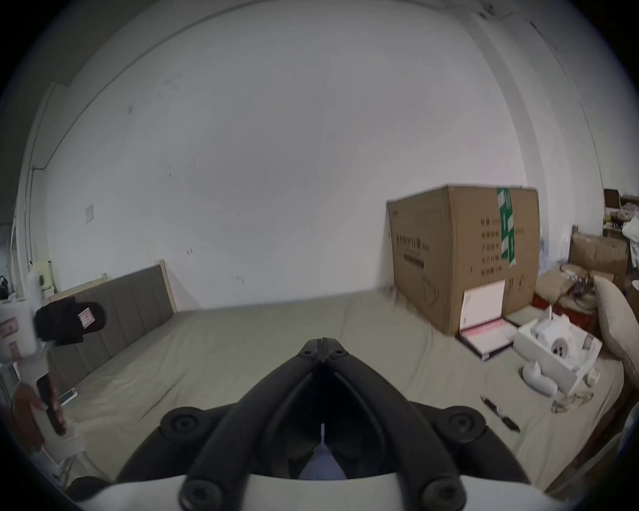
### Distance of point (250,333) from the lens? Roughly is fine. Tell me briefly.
Estimated at 32 inches.

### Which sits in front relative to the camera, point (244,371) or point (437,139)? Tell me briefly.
Point (244,371).

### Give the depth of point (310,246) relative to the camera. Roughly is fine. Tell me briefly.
Looks like 45 inches.

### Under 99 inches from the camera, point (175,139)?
Yes

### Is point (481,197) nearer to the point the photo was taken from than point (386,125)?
Yes

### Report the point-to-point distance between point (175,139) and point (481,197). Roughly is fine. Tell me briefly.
Roughly 68 inches.

